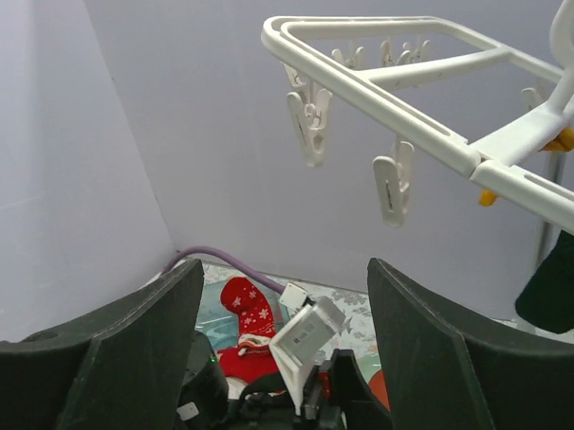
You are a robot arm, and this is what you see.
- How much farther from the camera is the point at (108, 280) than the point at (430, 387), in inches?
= 34.4
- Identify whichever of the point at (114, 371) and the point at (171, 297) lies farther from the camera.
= point at (171, 297)
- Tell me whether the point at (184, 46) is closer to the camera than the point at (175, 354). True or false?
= false
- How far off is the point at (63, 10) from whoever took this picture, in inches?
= 31.8
